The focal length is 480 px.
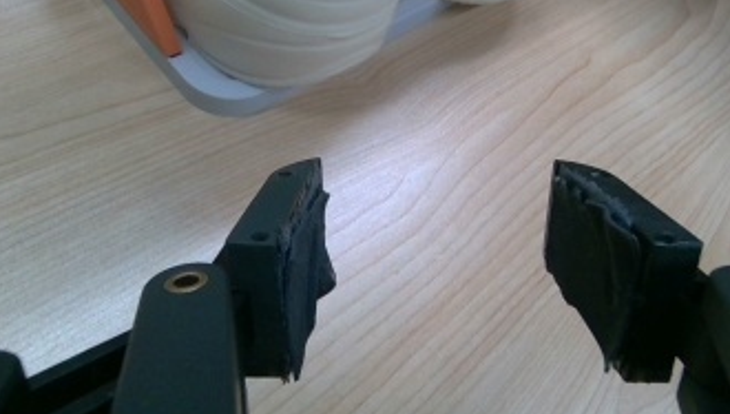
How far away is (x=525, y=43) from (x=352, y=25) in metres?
0.14

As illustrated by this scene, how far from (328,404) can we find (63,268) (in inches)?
3.82

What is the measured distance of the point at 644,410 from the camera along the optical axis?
19.4 cm

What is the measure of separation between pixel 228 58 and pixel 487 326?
14.5cm

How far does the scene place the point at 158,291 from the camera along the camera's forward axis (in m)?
0.07

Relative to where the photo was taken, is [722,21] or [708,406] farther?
[722,21]

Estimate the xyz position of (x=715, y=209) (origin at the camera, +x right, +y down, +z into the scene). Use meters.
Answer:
(0.194, 0.001, 0.254)

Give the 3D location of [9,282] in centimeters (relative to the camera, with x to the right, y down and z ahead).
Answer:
(-11.0, 2.3, 15.5)

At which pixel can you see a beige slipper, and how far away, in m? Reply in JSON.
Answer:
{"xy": [273, 1], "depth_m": 0.158}

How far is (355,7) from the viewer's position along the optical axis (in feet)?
0.54

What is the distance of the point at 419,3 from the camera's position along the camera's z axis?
24.1 cm

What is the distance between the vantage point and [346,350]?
17.3cm

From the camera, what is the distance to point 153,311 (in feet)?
0.22

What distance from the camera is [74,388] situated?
0.07 m

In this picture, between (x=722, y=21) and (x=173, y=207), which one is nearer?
(x=173, y=207)

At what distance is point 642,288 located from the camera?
0.07 m

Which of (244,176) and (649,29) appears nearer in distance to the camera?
(244,176)

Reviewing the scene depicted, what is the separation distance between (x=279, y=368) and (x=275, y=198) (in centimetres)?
3.0
